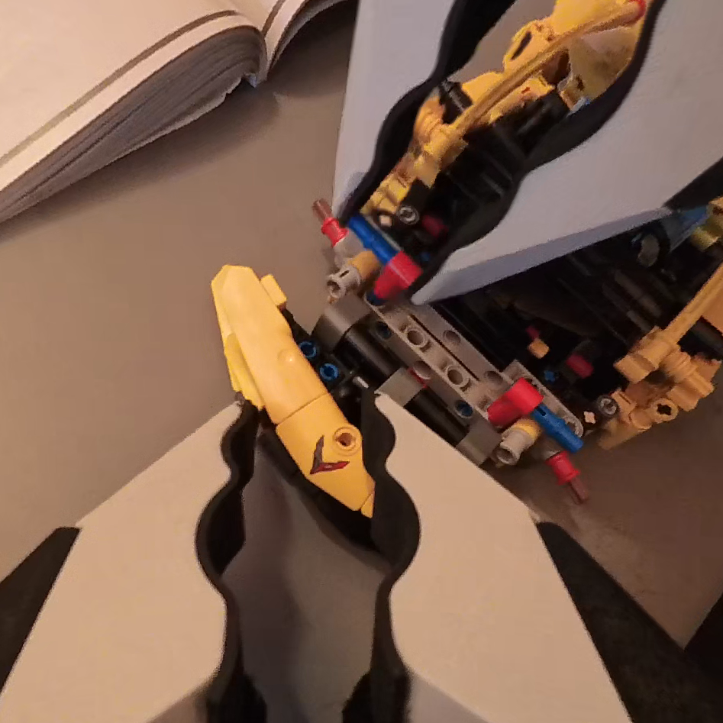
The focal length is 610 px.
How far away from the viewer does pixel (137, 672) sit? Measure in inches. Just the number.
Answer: 2.5
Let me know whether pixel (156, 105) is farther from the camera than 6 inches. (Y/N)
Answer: Y
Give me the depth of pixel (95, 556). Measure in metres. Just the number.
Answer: 0.081
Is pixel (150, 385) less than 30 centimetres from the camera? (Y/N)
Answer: Y
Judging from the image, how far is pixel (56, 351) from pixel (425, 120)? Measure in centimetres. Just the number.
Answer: 12.0
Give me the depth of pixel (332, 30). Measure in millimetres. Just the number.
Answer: 263
